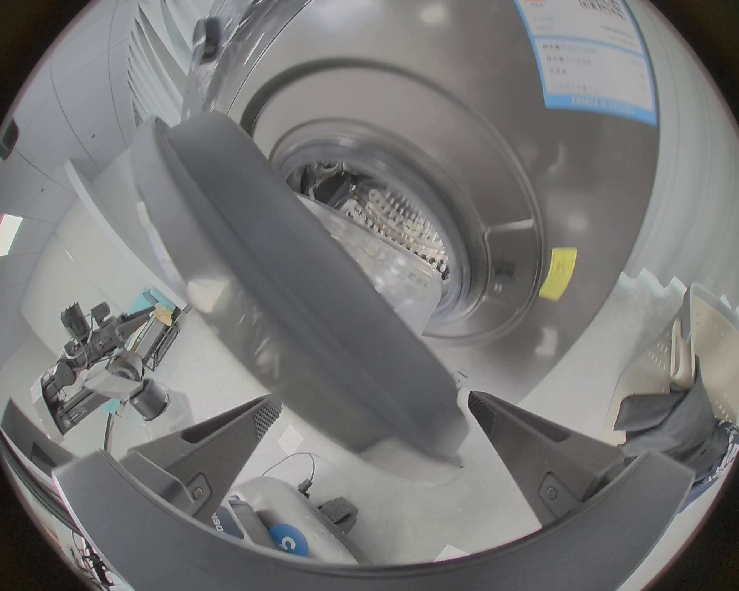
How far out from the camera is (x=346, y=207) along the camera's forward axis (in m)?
0.589

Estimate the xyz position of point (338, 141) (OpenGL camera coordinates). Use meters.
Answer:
(-0.027, 0.134, -0.148)

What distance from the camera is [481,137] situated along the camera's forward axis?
9.0 centimetres

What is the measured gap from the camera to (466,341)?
0.957 ft

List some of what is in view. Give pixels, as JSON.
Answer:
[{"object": "dark clothes", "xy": [678, 419]}]

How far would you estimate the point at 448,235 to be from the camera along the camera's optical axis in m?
0.167

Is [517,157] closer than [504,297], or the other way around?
[517,157]

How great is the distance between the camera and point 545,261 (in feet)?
0.402

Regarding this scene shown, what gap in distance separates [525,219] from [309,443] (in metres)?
0.787

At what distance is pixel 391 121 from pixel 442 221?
0.288ft

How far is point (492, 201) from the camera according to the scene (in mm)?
121

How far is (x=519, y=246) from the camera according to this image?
13.2cm

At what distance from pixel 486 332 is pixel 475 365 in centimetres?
13.4

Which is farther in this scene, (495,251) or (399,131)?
(495,251)

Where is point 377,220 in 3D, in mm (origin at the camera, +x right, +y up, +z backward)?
(22, 225, -583)

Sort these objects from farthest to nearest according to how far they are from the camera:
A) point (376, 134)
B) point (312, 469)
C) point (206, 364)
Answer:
point (206, 364) > point (312, 469) > point (376, 134)

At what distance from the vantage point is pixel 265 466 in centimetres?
54.9

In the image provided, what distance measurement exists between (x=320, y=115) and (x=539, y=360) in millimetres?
372
